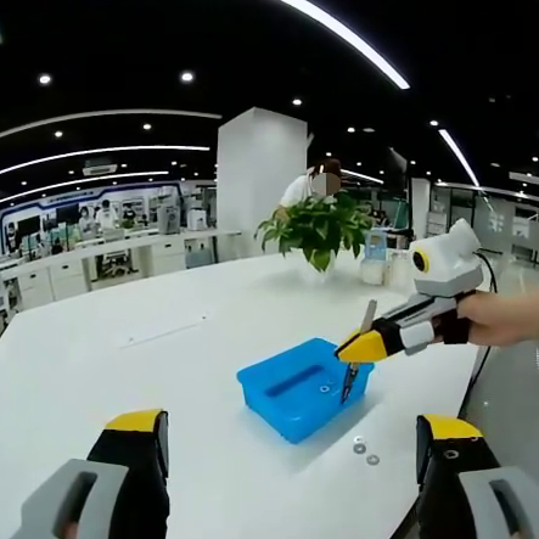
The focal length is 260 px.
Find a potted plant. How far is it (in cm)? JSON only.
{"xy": [320, 225], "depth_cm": 78.6}
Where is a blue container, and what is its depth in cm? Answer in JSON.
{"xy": [293, 388], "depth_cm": 37.9}
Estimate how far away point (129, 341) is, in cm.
49.1
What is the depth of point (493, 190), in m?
4.221
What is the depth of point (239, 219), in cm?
331.1
